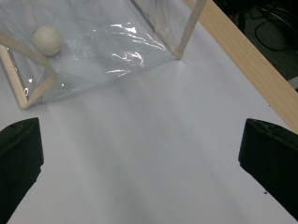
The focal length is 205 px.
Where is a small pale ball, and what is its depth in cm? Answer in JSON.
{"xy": [48, 40], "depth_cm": 28.9}
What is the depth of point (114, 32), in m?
0.34
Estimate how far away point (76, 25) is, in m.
0.33
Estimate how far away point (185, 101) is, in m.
0.29
